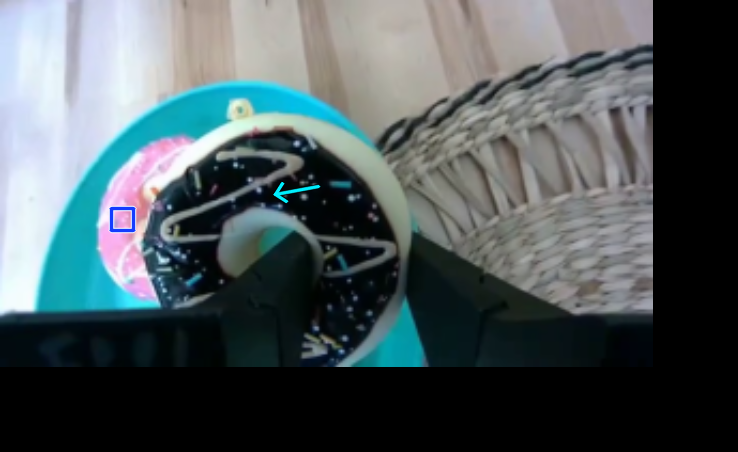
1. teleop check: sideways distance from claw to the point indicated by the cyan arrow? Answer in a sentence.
The side offset from the fingertips to the point indicated by the cyan arrow works out to 24 mm left.
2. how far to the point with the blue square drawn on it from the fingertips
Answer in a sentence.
Distance from the fingertips to the point with the blue square drawn on it: 121 mm.
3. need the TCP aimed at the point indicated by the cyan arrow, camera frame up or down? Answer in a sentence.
In this camera frame, the fingers aim at the point indicated by the cyan arrow once they move up.
